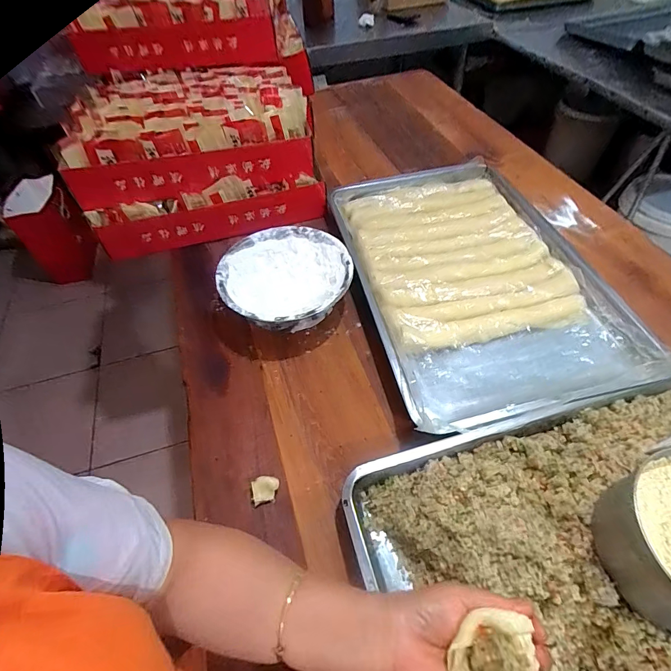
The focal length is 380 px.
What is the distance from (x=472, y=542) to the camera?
1.285 ft

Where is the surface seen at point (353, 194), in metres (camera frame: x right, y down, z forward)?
(0.041, -0.315, 0.840)

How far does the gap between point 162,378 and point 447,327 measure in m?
1.134

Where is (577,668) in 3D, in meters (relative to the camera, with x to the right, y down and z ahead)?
(0.229, 0.315, 0.355)

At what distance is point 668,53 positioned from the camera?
1.089 metres

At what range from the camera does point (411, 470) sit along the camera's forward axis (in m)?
0.473

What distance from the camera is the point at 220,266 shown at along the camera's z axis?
0.646 metres

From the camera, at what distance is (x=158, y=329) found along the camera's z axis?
1479mm

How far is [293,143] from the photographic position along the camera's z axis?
755 millimetres

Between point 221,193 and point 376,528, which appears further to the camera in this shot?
point 221,193

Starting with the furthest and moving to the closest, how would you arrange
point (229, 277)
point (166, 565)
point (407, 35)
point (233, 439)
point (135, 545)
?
point (407, 35)
point (229, 277)
point (233, 439)
point (166, 565)
point (135, 545)

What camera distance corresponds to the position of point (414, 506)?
0.436m

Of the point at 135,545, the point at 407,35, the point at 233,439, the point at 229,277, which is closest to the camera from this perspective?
the point at 135,545

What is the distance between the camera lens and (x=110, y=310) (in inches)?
63.19

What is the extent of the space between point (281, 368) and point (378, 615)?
0.380m

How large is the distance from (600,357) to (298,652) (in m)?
0.553

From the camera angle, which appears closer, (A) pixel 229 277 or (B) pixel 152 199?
(A) pixel 229 277

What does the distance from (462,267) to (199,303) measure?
500 mm

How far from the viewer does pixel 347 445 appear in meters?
0.529

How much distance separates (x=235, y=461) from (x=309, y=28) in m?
1.352

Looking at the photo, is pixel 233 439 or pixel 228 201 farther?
pixel 228 201

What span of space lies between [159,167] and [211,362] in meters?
0.395

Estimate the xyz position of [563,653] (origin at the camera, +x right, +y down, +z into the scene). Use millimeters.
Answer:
(220, 307, 362)
